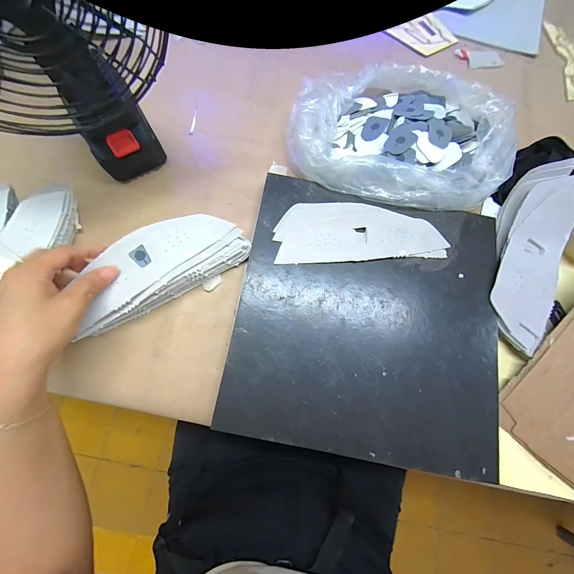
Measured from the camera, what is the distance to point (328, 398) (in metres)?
0.28

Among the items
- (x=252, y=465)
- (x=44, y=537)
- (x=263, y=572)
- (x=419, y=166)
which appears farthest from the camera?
(x=252, y=465)

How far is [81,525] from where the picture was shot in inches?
9.93

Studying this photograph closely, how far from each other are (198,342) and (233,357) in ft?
0.17

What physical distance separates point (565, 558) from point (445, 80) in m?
1.48

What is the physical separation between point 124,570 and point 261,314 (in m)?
1.12

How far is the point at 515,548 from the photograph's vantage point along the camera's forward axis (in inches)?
36.58

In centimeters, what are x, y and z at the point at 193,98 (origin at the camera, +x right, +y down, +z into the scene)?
(-13.7, -27.6, 39.1)

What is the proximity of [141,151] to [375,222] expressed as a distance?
299 mm

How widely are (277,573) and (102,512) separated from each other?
0.96 meters

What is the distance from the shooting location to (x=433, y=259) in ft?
1.07

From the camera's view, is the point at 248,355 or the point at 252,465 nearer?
the point at 248,355

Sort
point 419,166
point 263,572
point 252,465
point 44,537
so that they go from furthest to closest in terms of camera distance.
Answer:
point 252,465, point 419,166, point 263,572, point 44,537

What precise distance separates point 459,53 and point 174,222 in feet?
1.74

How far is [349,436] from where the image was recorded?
276 mm

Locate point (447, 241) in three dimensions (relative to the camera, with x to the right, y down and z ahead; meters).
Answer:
(0.193, -0.055, 0.323)

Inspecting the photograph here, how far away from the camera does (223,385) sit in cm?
28.3

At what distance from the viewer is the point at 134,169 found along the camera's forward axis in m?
0.34

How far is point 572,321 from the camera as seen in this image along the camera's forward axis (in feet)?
0.98

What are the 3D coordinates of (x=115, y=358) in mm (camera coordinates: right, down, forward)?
(-193, 80, 301)

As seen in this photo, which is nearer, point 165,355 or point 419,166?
point 165,355

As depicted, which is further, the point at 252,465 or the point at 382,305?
the point at 252,465

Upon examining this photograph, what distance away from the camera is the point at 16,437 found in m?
0.20
